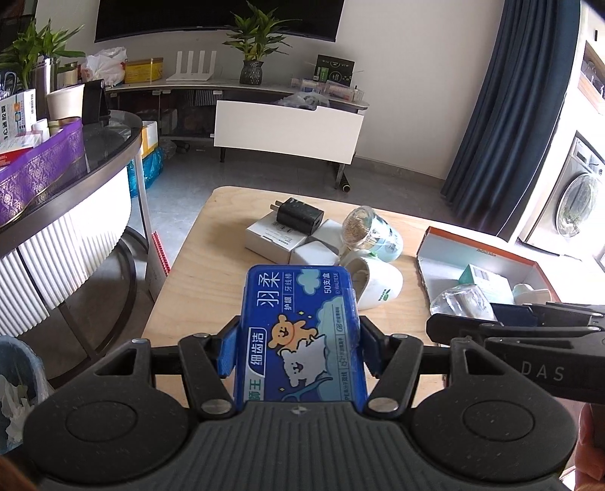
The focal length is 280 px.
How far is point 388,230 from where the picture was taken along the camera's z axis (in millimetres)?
306

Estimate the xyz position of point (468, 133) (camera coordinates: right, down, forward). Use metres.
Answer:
(0.966, -0.726, 1.313)

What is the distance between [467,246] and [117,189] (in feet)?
2.028

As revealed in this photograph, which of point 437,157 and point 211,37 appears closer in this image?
point 211,37

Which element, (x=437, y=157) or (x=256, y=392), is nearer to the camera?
(x=256, y=392)

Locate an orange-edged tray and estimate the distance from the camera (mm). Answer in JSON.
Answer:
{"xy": [452, 253], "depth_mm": 355}

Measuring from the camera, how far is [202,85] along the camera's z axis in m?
1.020

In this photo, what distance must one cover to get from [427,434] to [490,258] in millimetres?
399

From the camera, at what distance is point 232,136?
1.064m

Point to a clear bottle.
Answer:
(461, 304)

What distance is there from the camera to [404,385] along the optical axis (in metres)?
0.068

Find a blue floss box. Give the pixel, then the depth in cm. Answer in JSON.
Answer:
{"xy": [301, 332], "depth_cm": 12.7}

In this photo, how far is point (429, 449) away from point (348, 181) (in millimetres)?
1508

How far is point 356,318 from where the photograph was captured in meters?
0.134

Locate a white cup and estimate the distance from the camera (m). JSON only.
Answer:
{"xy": [378, 281], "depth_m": 0.248}

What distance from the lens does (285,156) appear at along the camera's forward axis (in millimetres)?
1548

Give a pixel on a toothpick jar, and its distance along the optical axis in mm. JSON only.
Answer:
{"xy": [373, 234], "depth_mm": 294}

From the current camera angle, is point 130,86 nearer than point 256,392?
No

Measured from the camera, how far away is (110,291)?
0.645 m

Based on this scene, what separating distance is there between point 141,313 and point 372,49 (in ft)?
5.099

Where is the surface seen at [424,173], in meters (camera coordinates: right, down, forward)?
(0.784, -0.546, 1.627)

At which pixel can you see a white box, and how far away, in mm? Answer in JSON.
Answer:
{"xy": [270, 236], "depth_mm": 302}

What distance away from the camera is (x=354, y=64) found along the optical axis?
47.75 inches
